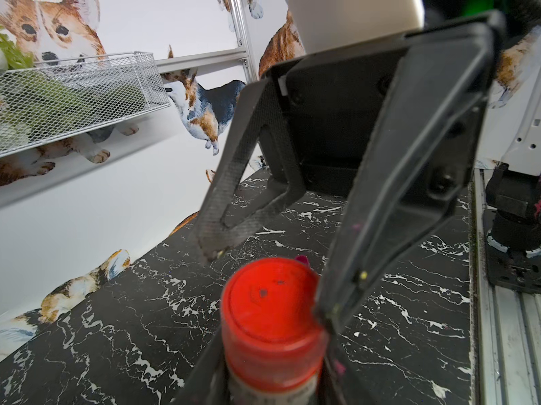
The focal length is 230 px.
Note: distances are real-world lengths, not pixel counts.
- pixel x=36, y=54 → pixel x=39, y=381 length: 58.3 cm.
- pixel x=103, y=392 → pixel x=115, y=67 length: 57.1 cm.
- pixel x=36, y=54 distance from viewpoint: 47.2 cm.
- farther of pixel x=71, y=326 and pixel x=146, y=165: Pixel x=146, y=165.
